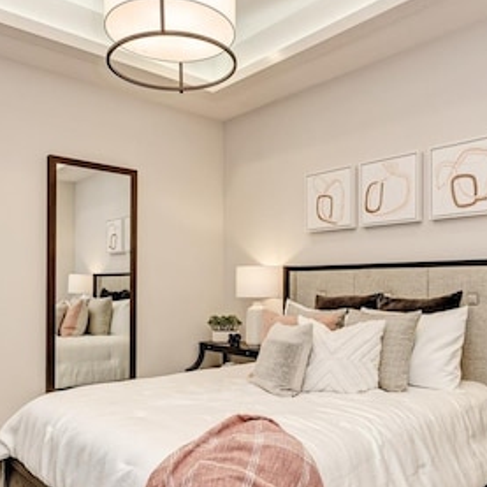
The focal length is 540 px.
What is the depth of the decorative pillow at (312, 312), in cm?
315.6
